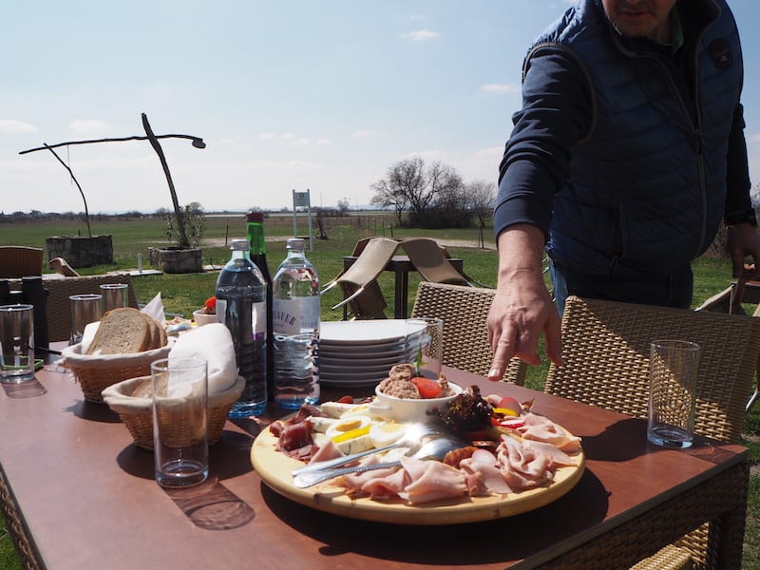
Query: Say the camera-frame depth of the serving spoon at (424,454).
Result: 1.035 m.
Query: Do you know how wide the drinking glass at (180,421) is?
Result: 0.067 m.
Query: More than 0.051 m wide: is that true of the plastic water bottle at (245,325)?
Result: Yes.
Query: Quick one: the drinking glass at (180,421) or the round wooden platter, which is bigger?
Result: The round wooden platter.
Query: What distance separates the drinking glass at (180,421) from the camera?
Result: 1.066 m.
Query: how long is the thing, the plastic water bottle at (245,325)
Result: 0.264 m.
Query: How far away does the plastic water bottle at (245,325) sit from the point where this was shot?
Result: 1.297 m.
